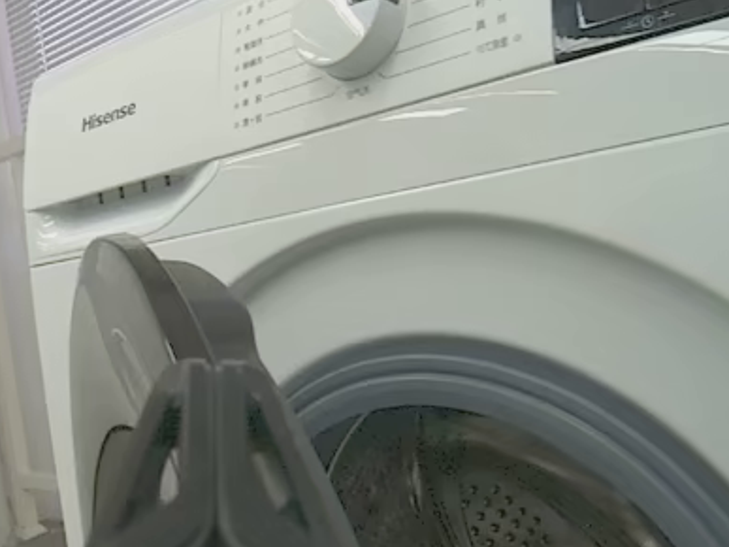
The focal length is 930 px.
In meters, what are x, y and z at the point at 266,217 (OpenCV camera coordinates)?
(-0.050, -0.028, 0.476)

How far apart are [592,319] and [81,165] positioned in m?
0.332

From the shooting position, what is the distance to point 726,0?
0.348 meters

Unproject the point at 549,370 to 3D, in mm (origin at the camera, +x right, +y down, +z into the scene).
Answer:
(74, 40, 404)

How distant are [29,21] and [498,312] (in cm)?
155.5

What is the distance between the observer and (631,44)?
1.208ft

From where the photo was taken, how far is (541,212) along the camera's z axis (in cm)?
38.8

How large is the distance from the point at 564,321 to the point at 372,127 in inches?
4.87

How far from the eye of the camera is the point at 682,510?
37.3cm

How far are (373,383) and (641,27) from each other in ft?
0.640

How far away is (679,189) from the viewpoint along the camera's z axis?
0.360 m

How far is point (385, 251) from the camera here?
44.4 centimetres

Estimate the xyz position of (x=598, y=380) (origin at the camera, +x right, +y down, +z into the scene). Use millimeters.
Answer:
(91, 42, 394)

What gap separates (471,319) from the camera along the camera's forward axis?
1.380 feet

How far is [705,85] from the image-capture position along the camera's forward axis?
0.353m

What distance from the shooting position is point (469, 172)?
0.409 meters

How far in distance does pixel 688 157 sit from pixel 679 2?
0.057 m
